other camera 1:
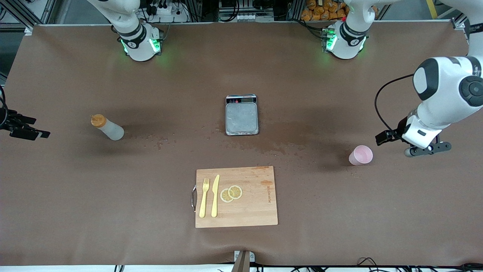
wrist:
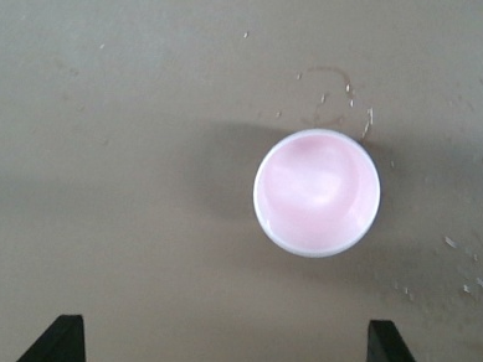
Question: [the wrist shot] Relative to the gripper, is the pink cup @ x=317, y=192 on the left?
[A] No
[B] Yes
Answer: [A] No

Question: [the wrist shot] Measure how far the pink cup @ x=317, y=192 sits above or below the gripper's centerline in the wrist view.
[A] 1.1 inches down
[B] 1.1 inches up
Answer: [B] 1.1 inches up

